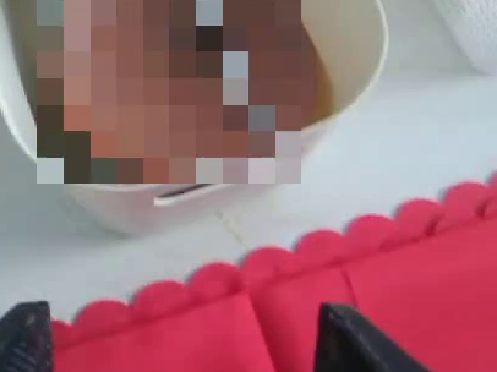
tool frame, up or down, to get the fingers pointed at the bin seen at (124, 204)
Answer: Down.
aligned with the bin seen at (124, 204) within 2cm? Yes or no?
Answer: No.
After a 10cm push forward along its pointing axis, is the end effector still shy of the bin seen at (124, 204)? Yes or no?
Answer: Yes.
